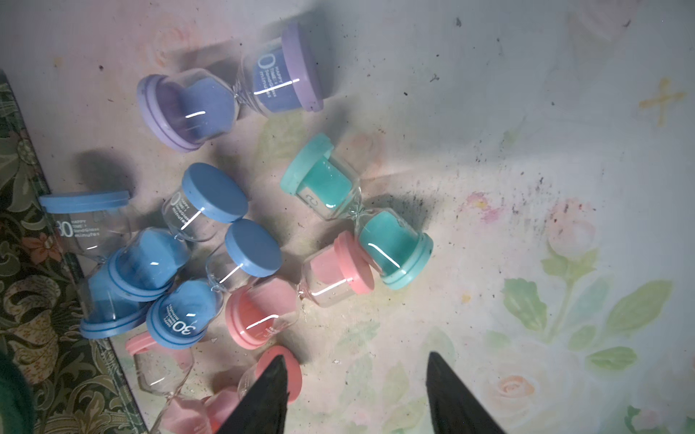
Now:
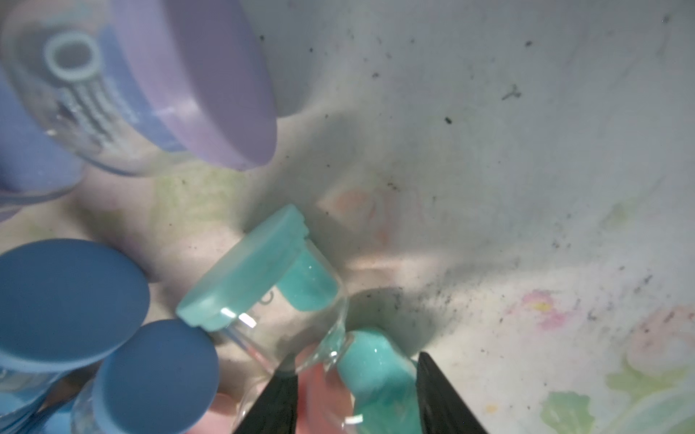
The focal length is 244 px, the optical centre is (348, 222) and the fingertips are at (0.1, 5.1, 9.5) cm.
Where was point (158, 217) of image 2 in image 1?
[257, 157]
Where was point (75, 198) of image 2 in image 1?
[216, 150]
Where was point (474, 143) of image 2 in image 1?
[420, 104]
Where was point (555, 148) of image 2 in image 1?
[463, 103]
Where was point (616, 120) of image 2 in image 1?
[489, 87]
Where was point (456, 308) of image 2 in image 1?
[427, 209]
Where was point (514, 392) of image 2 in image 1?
[479, 281]
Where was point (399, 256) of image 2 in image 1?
[388, 174]
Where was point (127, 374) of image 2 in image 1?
[240, 233]
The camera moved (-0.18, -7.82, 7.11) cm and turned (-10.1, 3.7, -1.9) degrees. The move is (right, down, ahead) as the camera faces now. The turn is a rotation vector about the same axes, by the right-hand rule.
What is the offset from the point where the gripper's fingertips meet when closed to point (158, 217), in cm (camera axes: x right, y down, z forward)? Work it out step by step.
Same point in image 1: (257, 157)
Lens distortion: small
Without the rotation = (257, 157) rotated by (10.1, -3.7, 1.9) degrees = (235, 102)
Disparity in y = 102 - 217 = -115 px
Pixels from centre = 102 - 222 = -120 px
Depth = (focal length * move down - pixels from centre * move ahead) / disparity = (244 * (-7.82) - (-120) * 7.11) / (-115) = (-1908.08 - (-853.2)) / (-115) = -1054.88 / (-115) = 9.2 cm
Right of the camera = (x - centre x) * depth / focal length = (158 - 348) * 9.2 / 244 = -7.2 cm
Down from the camera = (y - centre y) * depth / focal length = (217 - 222) * 9.2 / 244 = -0.2 cm
From the fingertips = (right, down, depth) - fingertips = (-7.2, -0.2, 9.2) - (0.1, 5.1, 9.5) = (-7.3, -5.3, -0.3) cm
Is that point where the fingertips would close? no
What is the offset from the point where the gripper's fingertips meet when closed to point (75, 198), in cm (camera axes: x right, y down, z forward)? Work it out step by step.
Same point in image 1: (216, 150)
Lens distortion: small
Without the rotation = (216, 150) rotated by (10.1, -3.7, 1.9) degrees = (187, 91)
Disparity in x = 187 - 75 = 112 px
Pixels from centre = 187 - 348 = -161 px
Depth = (focal length * move right - pixels from centre * move ahead) / disparity = (244 * (-0.18) - (-161) * 7.11) / 112 = (-43.92 - (-1144.71)) / 112 = 1100.79 / 112 = 9.8 cm
Right of the camera = (x - centre x) * depth / focal length = (75 - 348) * 9.8 / 244 = -11.0 cm
Down from the camera = (y - centre y) * depth / focal length = (198 - 222) * 9.8 / 244 = -1.0 cm
From the fingertips = (right, down, depth) - fingertips = (-11.0, -1.0, 9.8) - (0.1, 5.1, 9.5) = (-11.1, -6.1, 0.3) cm
Is that point where the fingertips would close? no
